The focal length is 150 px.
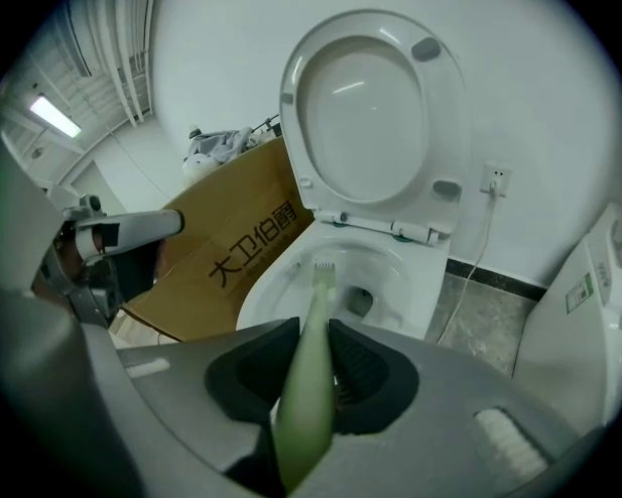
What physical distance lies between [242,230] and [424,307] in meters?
0.44

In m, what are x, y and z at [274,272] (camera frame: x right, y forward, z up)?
(-0.088, 0.363, -0.058)

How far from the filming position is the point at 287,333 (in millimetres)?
88

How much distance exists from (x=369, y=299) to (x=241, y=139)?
2.180 ft

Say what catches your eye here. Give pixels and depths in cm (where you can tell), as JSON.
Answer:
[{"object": "bowl", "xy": [278, 286], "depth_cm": 36.9}, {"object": "toilet brush", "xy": [306, 396]}]

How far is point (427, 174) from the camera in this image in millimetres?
175

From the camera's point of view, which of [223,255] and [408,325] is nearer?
[408,325]

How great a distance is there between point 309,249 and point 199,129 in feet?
5.29

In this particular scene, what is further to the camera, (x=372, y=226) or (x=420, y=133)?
(x=372, y=226)

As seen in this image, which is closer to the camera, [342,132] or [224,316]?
[342,132]

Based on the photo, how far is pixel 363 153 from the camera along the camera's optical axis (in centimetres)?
23.8

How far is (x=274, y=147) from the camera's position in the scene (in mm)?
390

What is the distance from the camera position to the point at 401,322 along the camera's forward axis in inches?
7.75

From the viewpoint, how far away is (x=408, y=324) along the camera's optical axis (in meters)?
0.19

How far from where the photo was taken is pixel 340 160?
0.914ft

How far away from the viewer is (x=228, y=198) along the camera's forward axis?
349 mm

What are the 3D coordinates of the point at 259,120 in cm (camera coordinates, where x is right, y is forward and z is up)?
(-24.6, 57.6, 60.7)

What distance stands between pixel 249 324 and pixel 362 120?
1.419ft
